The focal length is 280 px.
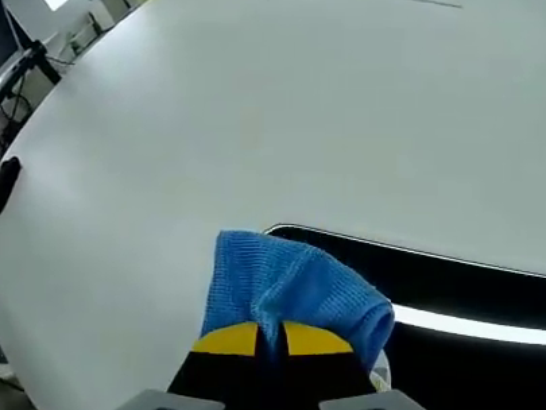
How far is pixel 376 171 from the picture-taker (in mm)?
167

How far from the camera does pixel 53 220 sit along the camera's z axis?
0.751ft

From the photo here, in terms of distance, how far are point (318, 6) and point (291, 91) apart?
188 millimetres

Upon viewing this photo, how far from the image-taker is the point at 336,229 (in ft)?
0.511

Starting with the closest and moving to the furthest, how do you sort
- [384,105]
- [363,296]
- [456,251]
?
[363,296], [456,251], [384,105]

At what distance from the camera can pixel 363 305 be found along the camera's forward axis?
0.350 ft

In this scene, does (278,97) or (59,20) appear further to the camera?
(59,20)

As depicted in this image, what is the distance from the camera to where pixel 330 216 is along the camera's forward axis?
0.160m

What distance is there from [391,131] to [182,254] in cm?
16.1

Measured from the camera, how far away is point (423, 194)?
0.152 meters

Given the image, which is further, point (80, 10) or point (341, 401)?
point (80, 10)

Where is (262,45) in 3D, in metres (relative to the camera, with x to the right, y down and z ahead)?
(-0.009, -0.174, 0.275)

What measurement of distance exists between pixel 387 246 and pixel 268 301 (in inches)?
2.79

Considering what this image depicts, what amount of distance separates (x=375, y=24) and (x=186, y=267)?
300 mm

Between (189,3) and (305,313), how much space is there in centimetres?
59.5

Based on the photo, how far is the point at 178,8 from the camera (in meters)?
0.450

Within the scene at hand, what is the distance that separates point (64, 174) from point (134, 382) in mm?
249

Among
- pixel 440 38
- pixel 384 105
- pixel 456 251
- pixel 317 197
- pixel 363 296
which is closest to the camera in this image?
pixel 363 296

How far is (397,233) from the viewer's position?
0.476ft

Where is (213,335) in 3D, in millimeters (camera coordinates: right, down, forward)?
(-22, 49, 97)

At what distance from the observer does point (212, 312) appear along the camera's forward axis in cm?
11.7

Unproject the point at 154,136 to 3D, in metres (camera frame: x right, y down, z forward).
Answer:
(-0.109, -0.063, 0.241)

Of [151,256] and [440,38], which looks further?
[440,38]
